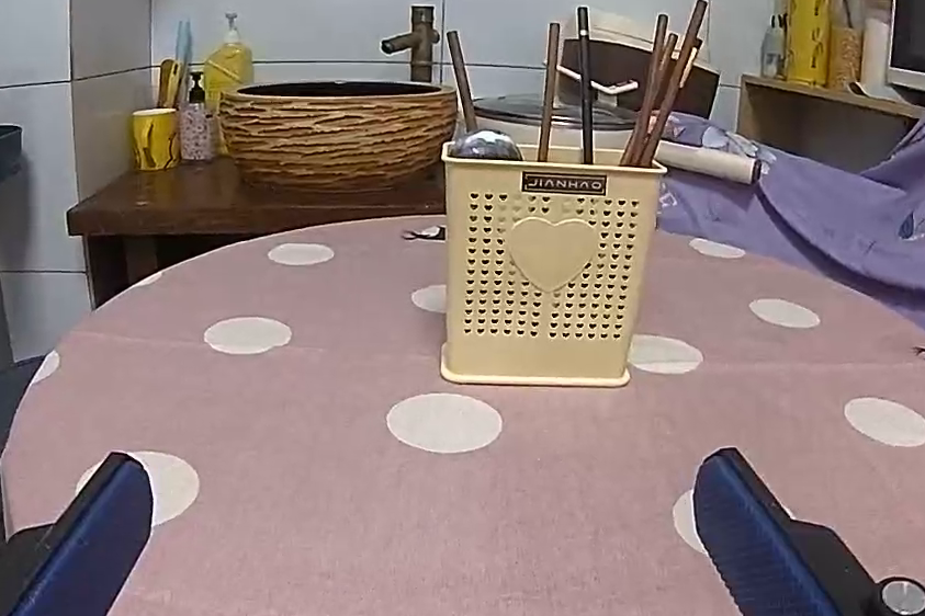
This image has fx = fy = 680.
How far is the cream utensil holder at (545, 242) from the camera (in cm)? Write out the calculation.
Physical span ~ 13.0 cm
Edges: (447, 263), (645, 267)
Span in pixels = sqrt((645 - 447)**2 + (267 - 263)**2) = 198 px
Depth = focal length * physical span / span in pixels = 680 * 13.0 / 198 = 44.6 cm
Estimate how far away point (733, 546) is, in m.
0.094
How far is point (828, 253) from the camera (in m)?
0.818
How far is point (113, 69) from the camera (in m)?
1.045
